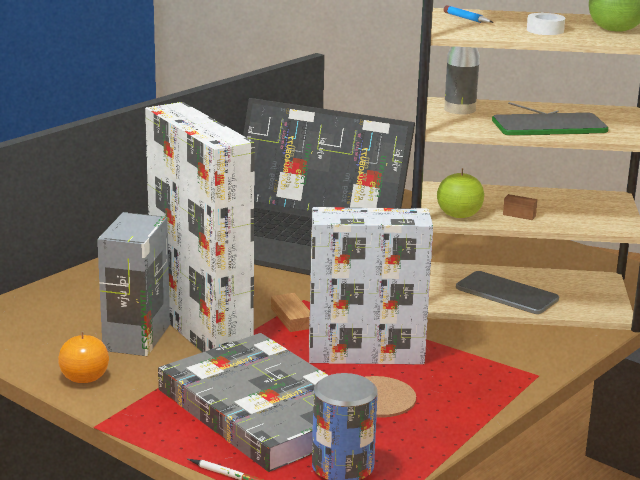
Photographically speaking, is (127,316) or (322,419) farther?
(127,316)

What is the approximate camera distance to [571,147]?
181.0 centimetres

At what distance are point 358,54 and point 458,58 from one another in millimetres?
2518

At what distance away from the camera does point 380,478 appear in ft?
5.047

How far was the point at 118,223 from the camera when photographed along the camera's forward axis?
1.795 meters

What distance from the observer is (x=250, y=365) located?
1.714 metres

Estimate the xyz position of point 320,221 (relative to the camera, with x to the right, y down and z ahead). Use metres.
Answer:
(0.001, -0.024, 1.720)

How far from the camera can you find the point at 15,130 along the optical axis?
355.2 centimetres

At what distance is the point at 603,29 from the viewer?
183.6 cm

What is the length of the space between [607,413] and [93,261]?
58.42 inches

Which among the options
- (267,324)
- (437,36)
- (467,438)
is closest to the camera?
(467,438)

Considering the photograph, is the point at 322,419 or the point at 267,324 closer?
the point at 322,419

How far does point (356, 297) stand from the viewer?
1.754 m

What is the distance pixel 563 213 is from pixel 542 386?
0.303 metres

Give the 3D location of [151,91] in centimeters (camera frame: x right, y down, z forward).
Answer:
(-50.2, -44.3, 390.3)

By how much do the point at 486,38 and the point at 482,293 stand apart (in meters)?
0.406

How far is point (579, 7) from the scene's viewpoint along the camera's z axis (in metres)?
4.076
